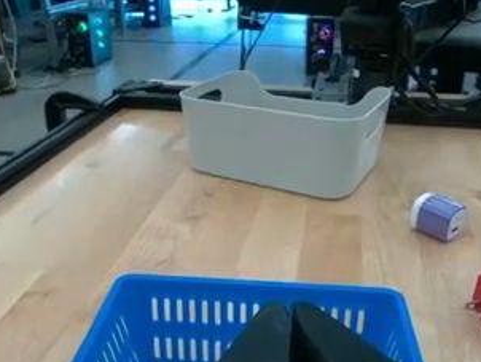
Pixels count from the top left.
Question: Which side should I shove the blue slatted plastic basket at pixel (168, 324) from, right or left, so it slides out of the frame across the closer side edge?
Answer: Right

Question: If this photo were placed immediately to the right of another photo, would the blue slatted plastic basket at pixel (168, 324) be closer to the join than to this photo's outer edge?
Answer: Yes

